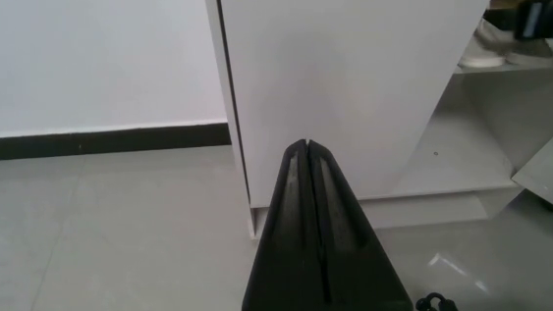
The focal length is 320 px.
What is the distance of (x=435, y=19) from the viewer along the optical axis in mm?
278

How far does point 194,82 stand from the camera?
600 millimetres

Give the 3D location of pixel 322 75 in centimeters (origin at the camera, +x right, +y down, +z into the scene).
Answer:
(4.4, -7.7, 31.1)

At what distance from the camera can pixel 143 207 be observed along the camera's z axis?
2.079ft

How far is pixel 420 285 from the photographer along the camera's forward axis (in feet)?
1.797

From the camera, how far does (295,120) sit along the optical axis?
354 mm

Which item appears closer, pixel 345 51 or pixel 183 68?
pixel 345 51

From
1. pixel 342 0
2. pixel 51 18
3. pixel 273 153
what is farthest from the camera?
pixel 51 18

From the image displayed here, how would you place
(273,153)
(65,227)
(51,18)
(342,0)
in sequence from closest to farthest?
(342,0), (273,153), (51,18), (65,227)

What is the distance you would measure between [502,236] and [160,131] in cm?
70.5

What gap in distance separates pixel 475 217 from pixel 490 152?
0.493 ft

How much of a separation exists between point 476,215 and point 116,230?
695 millimetres

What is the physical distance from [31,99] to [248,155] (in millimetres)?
482

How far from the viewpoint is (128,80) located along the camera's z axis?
586 millimetres

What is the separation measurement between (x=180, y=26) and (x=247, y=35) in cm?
29.9

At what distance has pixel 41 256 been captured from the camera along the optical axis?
1.903 feet

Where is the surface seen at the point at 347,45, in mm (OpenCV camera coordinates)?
(63, -98, 290)

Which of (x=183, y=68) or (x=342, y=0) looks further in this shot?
(x=183, y=68)

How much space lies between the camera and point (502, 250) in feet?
1.918

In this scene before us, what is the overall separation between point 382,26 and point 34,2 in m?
0.503

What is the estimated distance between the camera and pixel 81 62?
0.554 metres

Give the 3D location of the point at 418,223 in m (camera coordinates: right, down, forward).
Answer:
(0.272, 0.130, 0.609)

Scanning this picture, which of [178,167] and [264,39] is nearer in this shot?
[264,39]
